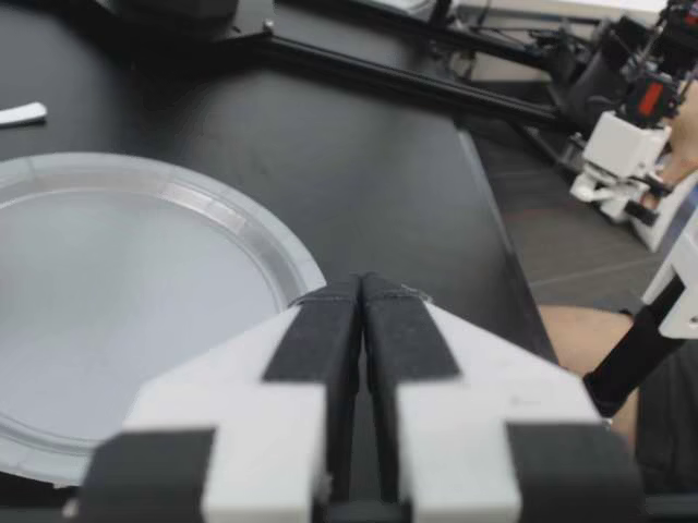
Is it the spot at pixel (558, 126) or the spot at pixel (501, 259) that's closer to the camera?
the spot at pixel (501, 259)
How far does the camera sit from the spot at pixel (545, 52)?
88.0 centimeters
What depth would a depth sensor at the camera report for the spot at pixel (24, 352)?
36.8 centimeters
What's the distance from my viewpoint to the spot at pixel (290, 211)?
53.4 centimeters
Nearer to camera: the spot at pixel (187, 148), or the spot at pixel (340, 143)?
the spot at pixel (187, 148)
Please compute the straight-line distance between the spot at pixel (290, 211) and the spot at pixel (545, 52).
50.0 centimeters
